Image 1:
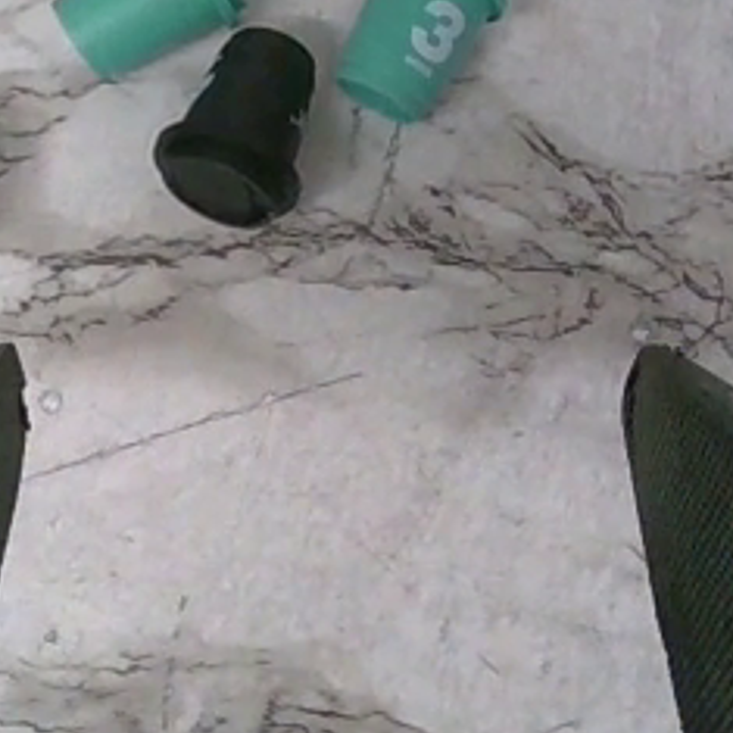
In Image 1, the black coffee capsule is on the left.
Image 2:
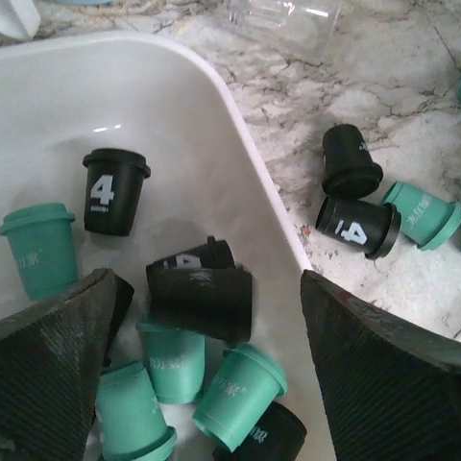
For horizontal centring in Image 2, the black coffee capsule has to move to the left.
